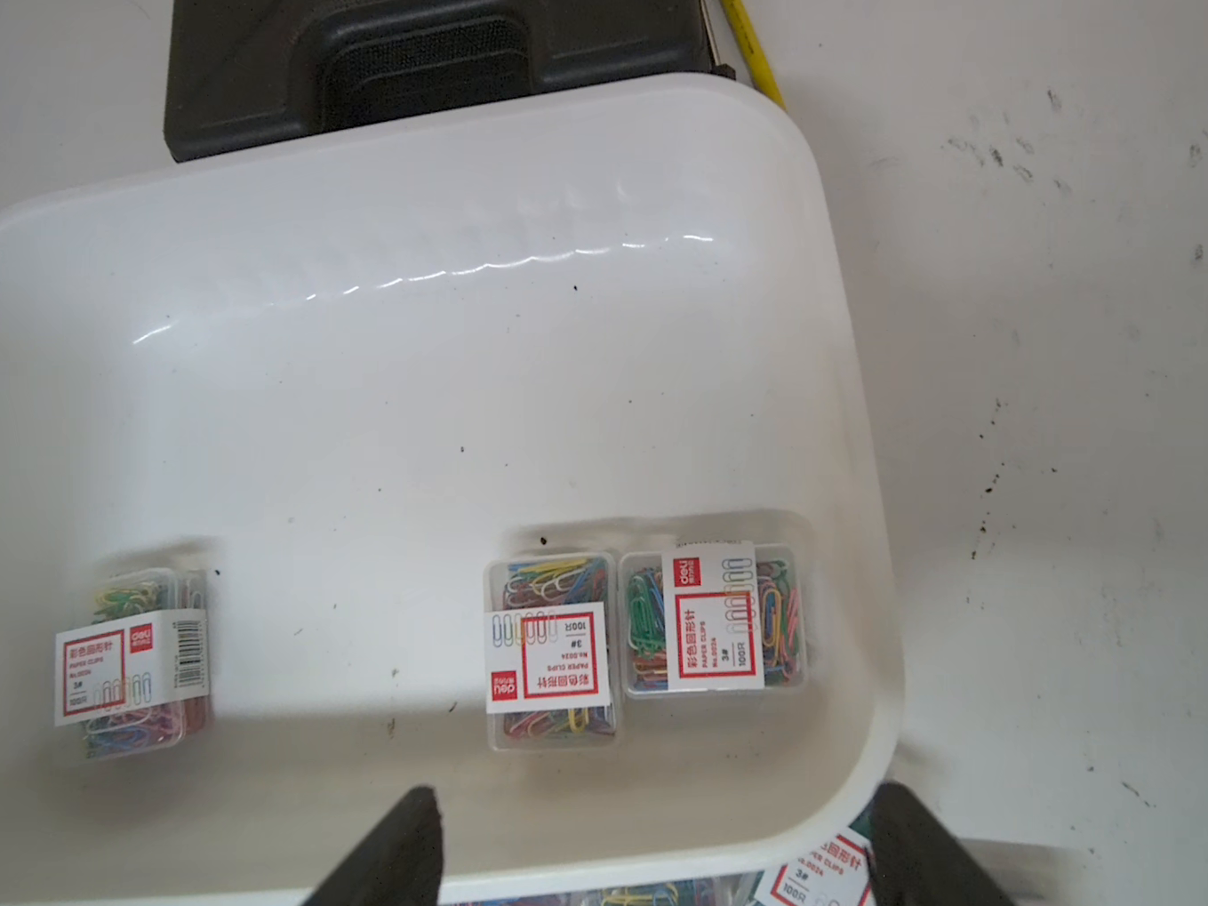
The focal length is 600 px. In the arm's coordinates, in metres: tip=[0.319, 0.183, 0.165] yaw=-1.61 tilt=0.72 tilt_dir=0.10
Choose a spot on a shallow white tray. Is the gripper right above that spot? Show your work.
Shallow white tray: pixel (335, 379)
Spot straight below the gripper: (690, 721)
Gap right in the picture ≈ -0.170 m
Gap up in the picture ≈ 0.141 m
Picture right, in the arm's axes = (cos(yaw), sin(yaw)) = (cos(-1.61), sin(-1.61)) = (-0.039, -0.999)
Picture up, in the arm's axes = (-sin(yaw), cos(yaw)) = (0.999, -0.039)
Move = gap right × picture right + gap up × picture up = -0.170 × (-0.039, -0.999) + 0.141 × (0.999, -0.039) = (0.147, 0.164) m
Goal = tip + move = (0.319, 0.183) + (0.147, 0.164) = (0.466, 0.347) m
Length of the move = √(0.147² + 0.164²) = 0.220 m
Lined up (within 0.02 m)? 0.220 ≥ 0.02, so no
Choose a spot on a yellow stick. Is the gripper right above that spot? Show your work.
Yellow stick: pixel (742, 28)
Spot straight below the gripper: (690, 721)
Gap right in the picture ≈ 0.028 m
Gap up in the picture ≈ 0.305 m
Picture right, in the arm's axes = (cos(yaw), sin(yaw)) = (cos(-1.61), sin(-1.61)) = (-0.039, -0.999)
Picture up, in the arm's axes = (-sin(yaw), cos(yaw)) = (0.999, -0.039)
Move = gap right × picture right + gap up × picture up = 0.028 × (-0.039, -0.999) + 0.305 × (0.999, -0.039) = (0.304, -0.040) m
Goal = tip + move = (0.319, 0.183) + (0.304, -0.040) = (0.623, 0.143) m
Length of the move = √(0.304² + (-0.040)²) = 0.307 m
Lined up (within 0.02 m)? 0.307 ≥ 0.02, so no
